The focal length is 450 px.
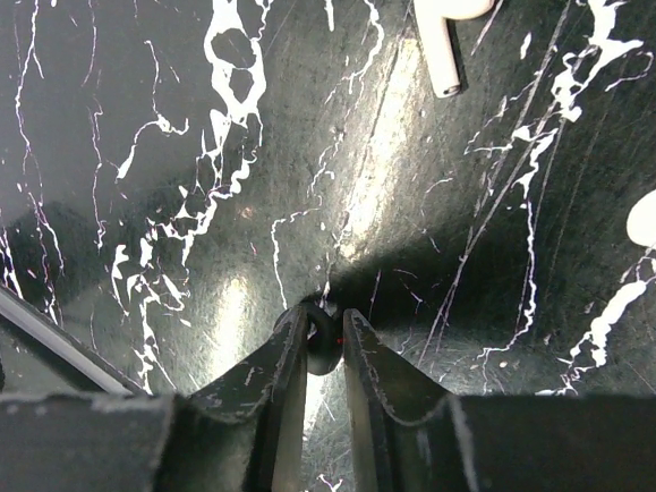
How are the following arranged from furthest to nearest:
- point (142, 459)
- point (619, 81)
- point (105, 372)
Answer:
point (105, 372) > point (619, 81) > point (142, 459)

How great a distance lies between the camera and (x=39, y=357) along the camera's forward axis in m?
0.29

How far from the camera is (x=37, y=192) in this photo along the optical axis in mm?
223

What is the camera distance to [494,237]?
11.9 cm

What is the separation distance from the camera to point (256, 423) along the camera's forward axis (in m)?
0.05

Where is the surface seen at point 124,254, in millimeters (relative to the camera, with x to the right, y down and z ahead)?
(-94, 4, 204)

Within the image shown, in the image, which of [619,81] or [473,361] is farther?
[473,361]

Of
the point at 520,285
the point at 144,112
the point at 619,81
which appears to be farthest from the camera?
the point at 144,112

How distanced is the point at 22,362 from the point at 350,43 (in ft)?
1.03

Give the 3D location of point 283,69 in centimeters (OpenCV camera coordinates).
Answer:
(-1.3, -5.2, 13.3)

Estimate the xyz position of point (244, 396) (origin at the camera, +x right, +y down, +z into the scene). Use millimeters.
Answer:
(-15, 26, 77)

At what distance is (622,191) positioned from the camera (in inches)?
3.98

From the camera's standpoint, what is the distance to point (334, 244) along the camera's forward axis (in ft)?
0.48

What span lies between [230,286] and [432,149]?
0.318 ft

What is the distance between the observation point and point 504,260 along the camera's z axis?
120mm

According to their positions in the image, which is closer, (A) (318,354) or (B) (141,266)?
(A) (318,354)

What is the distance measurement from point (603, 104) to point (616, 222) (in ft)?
0.09

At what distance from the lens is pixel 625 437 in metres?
0.03

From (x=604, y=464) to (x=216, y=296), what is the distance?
166mm

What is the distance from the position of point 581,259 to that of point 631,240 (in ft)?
0.04

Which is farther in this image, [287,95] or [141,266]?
[141,266]

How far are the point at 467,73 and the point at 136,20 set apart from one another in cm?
11.6

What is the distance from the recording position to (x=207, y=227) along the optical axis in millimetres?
172
